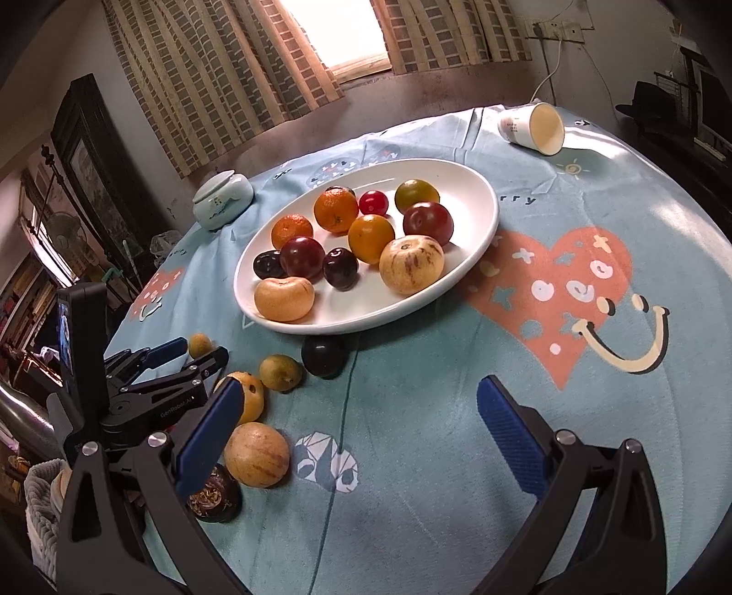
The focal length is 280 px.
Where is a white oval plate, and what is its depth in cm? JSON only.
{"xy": [339, 308], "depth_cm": 21.6}
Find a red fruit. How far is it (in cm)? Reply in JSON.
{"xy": [430, 219], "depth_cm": 19.9}
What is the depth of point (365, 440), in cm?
14.5
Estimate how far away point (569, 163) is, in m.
0.240
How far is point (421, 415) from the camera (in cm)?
14.4
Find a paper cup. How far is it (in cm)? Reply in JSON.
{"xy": [535, 127], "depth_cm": 25.2}
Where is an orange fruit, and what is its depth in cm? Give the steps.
Pixel: (369, 234)
Edges: (356, 256), (383, 217)
Size in the image = √((383 − 356)² + (256 − 217)²) = 47 px
True size ≈ 3.7 cm
Distance = focal length × true size ÷ size in the image = 280 × 3.7 ÷ 47 = 22.0 cm
